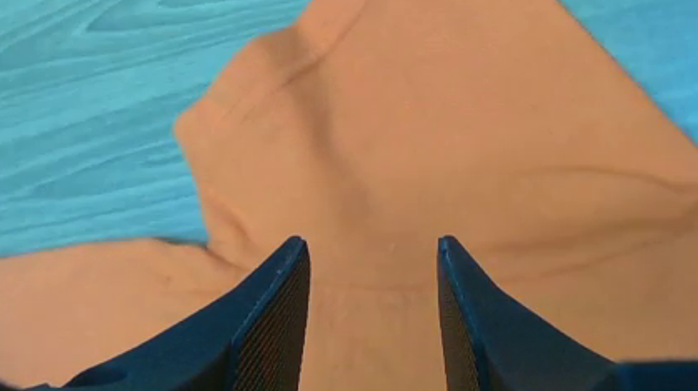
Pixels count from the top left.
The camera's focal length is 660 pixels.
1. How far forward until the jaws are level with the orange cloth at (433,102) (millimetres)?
approximately 101 millimetres
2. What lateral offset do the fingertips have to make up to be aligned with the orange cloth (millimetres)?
right 21 millimetres
